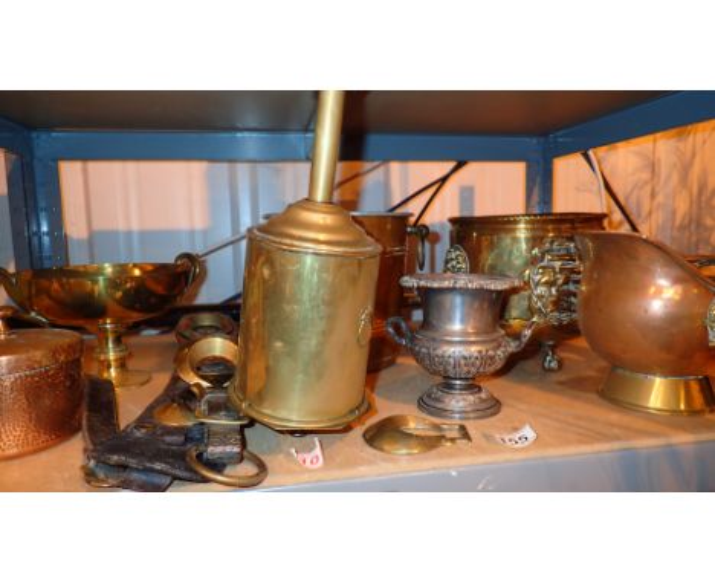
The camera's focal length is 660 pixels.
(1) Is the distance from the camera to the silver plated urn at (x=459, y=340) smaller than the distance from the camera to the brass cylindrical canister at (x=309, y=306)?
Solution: No.
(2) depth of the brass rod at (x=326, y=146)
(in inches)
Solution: 30.7 inches.
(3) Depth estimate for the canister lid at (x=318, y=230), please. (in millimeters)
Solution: 707 millimeters.
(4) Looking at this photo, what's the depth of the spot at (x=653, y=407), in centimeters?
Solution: 87.9 centimeters.
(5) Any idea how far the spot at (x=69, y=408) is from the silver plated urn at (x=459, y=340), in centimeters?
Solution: 49.2 centimeters.
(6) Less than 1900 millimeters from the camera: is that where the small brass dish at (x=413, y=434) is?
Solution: Yes.
